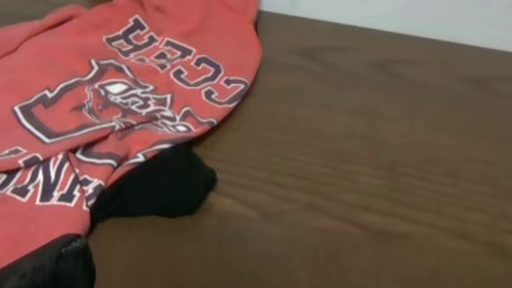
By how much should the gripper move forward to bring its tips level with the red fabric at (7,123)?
200mm
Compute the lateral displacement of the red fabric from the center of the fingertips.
Left: 206mm
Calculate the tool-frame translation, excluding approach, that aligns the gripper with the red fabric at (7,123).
Left: 206mm and down: 86mm
